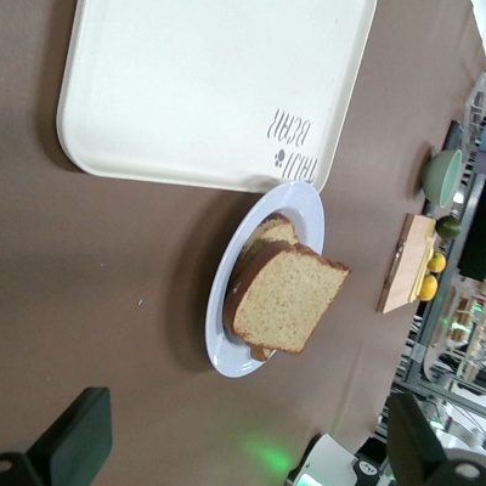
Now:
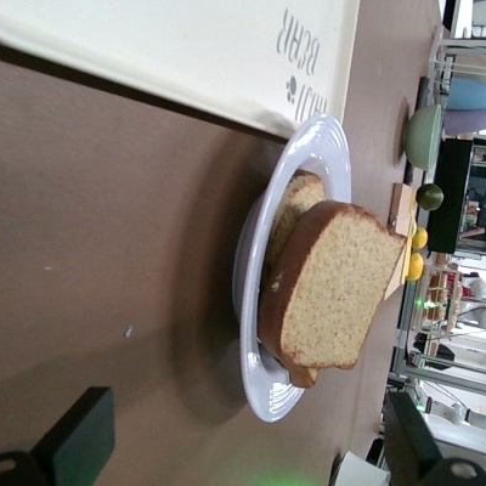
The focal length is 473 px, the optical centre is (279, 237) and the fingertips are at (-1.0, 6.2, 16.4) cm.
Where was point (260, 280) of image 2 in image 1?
[227, 284]
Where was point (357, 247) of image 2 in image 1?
[299, 273]
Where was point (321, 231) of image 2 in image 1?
[268, 261]
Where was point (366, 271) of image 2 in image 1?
[308, 289]
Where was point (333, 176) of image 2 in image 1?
[306, 219]
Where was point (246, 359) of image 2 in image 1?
[209, 332]
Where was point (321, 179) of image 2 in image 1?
[291, 221]
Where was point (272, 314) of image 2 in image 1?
[230, 307]
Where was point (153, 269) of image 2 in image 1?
[160, 269]
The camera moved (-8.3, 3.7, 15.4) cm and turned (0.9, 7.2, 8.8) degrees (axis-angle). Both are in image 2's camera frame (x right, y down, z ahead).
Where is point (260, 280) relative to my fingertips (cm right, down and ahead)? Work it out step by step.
Match in image 1: (227, 284)
Lens distortion: small
With the camera's turn undone = (227, 284) rotated by (-0.9, -7.2, -8.8) degrees = (174, 305)
Disparity in x = 174 - 260 = -86 px
Pixels from centre = 174 - 279 = -105 px
Depth = (focal length * move right - pixels from centre * move ahead) / disparity = (473 * (-8.3) - (-105) * 15.4) / (-86) = (-3925.9 - (-1617)) / (-86) = -2308.9 / (-86) = 26.8 cm
Right of the camera = (x - centre x) * depth / focal length = (260 - 279) * 26.8 / 473 = -1.1 cm
Down from the camera = (y - centre y) * depth / focal length = (280 - 237) * 26.8 / 473 = 2.4 cm
Offset = (right, down, depth) - fingertips = (-1.1, 2.4, 26.8) - (-1.0, 6.2, 16.4) = (-0.1, -3.8, 10.4) cm
If I closed now, would that point be between the fingertips? no
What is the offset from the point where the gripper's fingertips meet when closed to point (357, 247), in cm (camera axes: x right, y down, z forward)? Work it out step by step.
Match in image 1: (299, 273)
Lens distortion: small
With the camera's turn undone = (299, 273) rotated by (-0.9, -7.2, -8.8) degrees = (246, 282)
Disparity in x = 246 - 357 = -111 px
Pixels from centre = 246 - 279 = -33 px
Depth = (focal length * move right - pixels from centre * move ahead) / disparity = (473 * (-8.3) - (-33) * 15.4) / (-111) = (-3925.9 - (-508.2)) / (-111) = -3417.7 / (-111) = 30.8 cm
Right of the camera = (x - centre x) * depth / focal length = (357 - 279) * 30.8 / 473 = 5.1 cm
Down from the camera = (y - centre y) * depth / focal length = (247 - 237) * 30.8 / 473 = 0.7 cm
Offset = (right, down, depth) - fingertips = (5.1, 0.7, 30.8) - (-1.0, 6.2, 16.4) = (6.1, -5.5, 14.4) cm
If I closed now, would that point be between the fingertips? no
